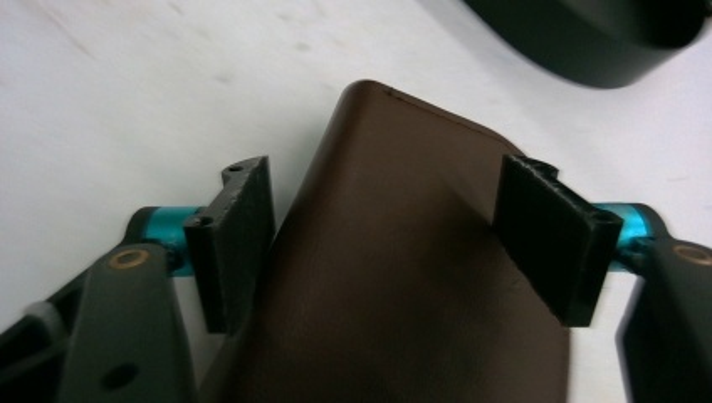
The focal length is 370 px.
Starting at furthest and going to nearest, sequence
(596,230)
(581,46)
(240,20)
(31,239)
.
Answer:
(581,46) → (240,20) → (31,239) → (596,230)

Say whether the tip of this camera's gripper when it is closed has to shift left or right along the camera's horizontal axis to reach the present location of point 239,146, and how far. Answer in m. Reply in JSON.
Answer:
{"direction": "left", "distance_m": 0.046}

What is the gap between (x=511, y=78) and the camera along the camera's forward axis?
17.0 centimetres

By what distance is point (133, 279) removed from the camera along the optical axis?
0.198 feet

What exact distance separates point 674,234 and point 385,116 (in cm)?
15.7

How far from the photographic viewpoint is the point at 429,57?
15.7 cm

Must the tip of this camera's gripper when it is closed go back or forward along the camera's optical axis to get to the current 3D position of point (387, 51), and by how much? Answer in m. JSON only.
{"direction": "forward", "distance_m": 0.038}

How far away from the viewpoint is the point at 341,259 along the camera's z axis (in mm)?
86

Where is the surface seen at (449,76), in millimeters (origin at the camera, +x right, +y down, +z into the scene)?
(40, -54, 157)

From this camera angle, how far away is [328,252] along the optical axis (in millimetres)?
85

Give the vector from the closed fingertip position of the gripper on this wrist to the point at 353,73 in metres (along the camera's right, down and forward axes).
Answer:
(-0.010, -0.056, 0.028)

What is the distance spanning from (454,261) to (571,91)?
0.138m

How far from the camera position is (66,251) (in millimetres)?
92

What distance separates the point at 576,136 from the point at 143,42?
7.17 inches

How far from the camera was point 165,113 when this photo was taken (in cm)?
11.2

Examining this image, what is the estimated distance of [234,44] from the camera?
12.8 centimetres

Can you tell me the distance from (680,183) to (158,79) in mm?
240

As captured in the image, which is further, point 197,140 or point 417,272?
point 197,140

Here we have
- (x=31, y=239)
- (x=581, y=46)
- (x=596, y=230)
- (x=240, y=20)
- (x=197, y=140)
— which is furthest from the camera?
(x=581, y=46)

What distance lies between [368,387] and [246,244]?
1.56 inches

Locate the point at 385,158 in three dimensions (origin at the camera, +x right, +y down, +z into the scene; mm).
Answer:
(8, -12, 102)

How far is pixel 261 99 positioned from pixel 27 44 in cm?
6.7

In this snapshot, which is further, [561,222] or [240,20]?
[240,20]

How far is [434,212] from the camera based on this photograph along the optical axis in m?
0.100

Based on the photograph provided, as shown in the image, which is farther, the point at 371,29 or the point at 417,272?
the point at 371,29

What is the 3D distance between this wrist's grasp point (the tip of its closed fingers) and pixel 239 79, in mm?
69

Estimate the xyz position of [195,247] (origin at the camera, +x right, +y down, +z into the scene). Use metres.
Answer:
(-0.027, 0.008, 0.061)
